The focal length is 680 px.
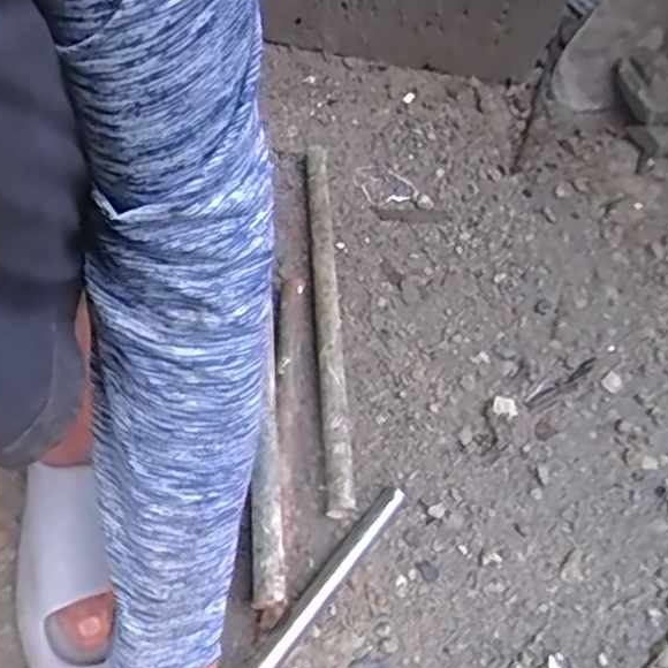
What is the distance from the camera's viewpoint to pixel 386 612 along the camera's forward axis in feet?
1.683

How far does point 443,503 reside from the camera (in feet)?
1.825

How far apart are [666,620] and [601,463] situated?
0.422ft

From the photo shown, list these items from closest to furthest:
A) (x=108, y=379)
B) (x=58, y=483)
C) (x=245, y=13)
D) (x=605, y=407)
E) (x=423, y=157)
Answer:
(x=245, y=13), (x=108, y=379), (x=58, y=483), (x=605, y=407), (x=423, y=157)

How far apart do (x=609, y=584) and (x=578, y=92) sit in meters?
0.577

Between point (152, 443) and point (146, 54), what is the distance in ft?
0.575

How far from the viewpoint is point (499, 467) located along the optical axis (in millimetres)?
585

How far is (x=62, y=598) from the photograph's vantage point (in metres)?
0.439

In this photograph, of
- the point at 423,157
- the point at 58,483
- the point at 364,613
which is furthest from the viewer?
the point at 423,157

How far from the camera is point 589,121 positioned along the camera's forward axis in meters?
0.808

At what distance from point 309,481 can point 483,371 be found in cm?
19.3

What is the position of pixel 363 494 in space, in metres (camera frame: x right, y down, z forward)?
(0.024, 0.131, 0.555)

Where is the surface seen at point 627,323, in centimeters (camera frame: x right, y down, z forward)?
(28.7, -1.1, 66.7)

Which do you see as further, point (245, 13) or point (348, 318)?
point (348, 318)

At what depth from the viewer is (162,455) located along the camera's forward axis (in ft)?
1.056

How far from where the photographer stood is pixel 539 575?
535mm

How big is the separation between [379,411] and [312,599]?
0.580ft

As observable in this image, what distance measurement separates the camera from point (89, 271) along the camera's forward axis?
1.054 feet

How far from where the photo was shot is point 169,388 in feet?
1.016

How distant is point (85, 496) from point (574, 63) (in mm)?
741

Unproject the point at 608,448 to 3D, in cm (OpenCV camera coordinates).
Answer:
(23.9, 10.0, 59.3)

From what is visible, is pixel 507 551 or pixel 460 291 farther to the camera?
pixel 460 291

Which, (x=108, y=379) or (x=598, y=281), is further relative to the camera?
(x=598, y=281)
